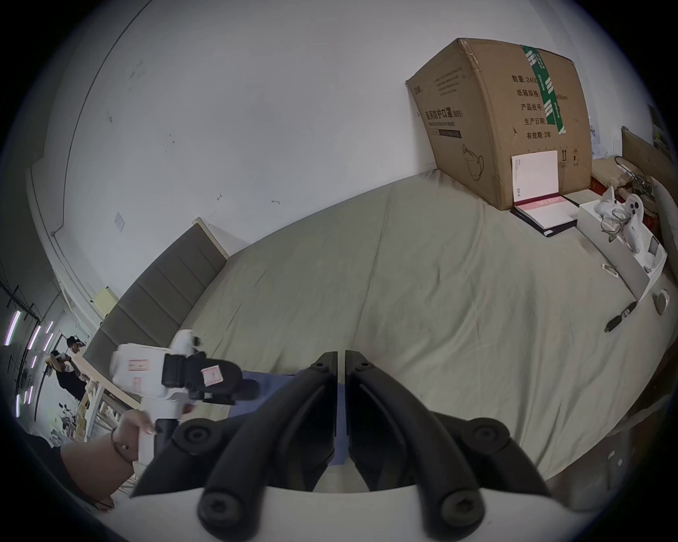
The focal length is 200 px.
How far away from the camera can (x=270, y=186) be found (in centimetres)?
105.5

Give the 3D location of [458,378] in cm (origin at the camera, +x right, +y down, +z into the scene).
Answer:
(17.3, 15.5, 22.9)

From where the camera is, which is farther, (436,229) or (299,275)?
(299,275)

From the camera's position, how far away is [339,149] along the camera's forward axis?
0.911 meters

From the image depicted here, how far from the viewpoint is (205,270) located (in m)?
1.126

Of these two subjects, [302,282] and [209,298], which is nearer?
[302,282]

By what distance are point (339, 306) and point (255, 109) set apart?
42.44 inches

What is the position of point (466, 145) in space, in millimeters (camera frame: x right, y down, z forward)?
(428, -422, 496)

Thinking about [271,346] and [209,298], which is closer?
[271,346]

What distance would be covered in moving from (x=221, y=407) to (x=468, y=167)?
1.037 m

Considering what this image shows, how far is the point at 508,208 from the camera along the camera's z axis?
43.6cm

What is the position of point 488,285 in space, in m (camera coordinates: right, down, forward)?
(0.283, 0.028, 0.311)

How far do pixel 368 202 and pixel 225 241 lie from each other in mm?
1062

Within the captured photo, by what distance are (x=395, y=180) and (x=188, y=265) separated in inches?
51.82

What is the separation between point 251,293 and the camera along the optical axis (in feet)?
2.318

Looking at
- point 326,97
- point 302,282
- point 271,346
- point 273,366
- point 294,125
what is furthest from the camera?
point 294,125

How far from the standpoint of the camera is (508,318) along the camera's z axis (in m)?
0.248

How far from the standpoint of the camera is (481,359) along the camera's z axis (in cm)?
23.0

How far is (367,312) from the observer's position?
0.406 metres

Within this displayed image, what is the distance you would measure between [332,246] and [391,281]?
12.10 inches

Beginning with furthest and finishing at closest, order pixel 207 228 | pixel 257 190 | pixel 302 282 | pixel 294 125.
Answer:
1. pixel 207 228
2. pixel 257 190
3. pixel 294 125
4. pixel 302 282

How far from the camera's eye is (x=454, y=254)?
0.413 meters

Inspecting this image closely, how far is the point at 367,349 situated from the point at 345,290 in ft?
0.586
